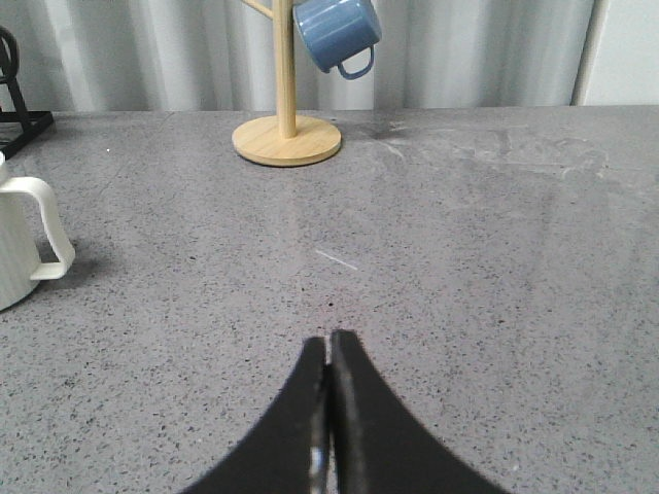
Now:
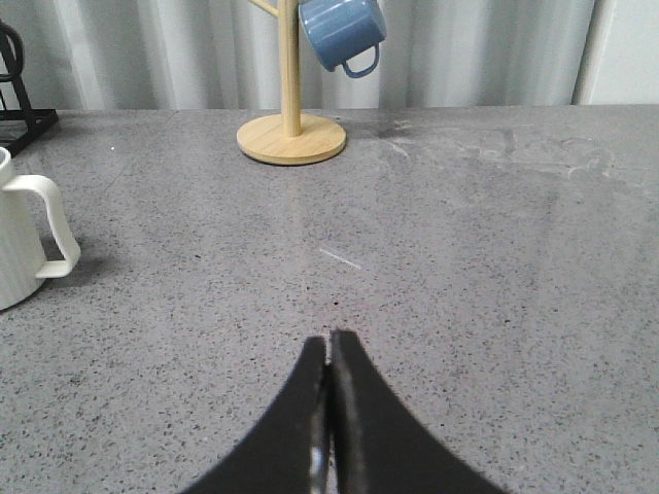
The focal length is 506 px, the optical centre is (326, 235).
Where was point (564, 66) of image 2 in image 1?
[559, 67]
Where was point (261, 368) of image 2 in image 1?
[255, 370]
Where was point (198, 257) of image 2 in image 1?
[193, 259]
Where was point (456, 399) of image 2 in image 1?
[450, 400]
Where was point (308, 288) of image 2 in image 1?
[303, 289]
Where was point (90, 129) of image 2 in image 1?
[85, 131]
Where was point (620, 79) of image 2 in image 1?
[614, 80]
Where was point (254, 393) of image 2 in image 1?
[249, 394]
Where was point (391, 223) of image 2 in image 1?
[386, 224]
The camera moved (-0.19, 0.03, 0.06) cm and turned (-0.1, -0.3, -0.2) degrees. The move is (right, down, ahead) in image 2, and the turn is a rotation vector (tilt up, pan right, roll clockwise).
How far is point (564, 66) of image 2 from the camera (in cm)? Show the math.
Same point in image 1: (559, 67)
Lens distortion: small
Corrected for the turn = (559, 67) rotated by (0.1, 0.3, 0.2) degrees = (563, 66)
Disparity in x = 563 - 564 = -1 px, too small to triangulate
Estimated depth: about 68.8 cm
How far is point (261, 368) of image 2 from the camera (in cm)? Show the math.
Same point in image 1: (255, 370)
Lens distortion: small
Corrected for the turn = (255, 370) rotated by (0.1, 0.3, 0.2) degrees = (257, 369)
Disparity in x = 257 - 261 = -4 px, too small to triangulate
Estimated depth: about 30.6 cm
